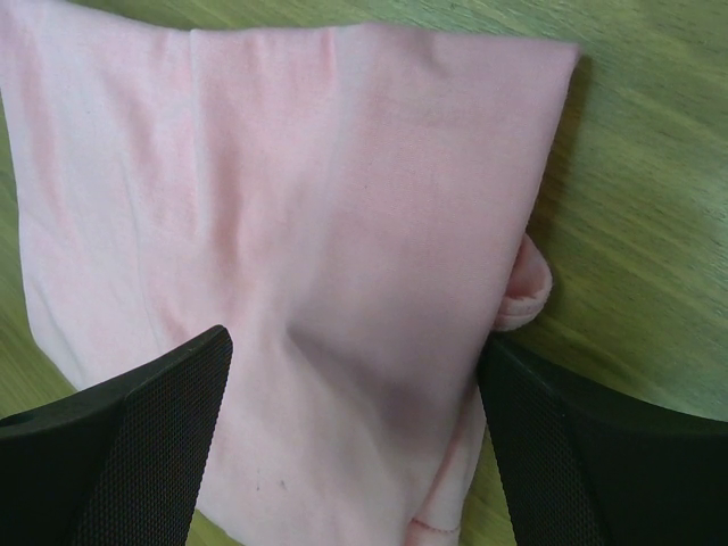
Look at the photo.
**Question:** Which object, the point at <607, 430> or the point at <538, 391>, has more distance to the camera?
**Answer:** the point at <538, 391>

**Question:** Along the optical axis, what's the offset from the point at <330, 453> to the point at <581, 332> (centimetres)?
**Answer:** -2.8 cm

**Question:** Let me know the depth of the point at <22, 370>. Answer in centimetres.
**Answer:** 35.1 cm

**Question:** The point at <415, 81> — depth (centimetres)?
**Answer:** 12.4 cm

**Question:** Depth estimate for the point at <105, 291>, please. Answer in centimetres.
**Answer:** 22.0 cm

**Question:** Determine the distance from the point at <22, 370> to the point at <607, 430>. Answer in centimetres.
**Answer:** 42.4 cm

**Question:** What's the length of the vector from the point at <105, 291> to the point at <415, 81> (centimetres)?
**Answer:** 18.3 cm

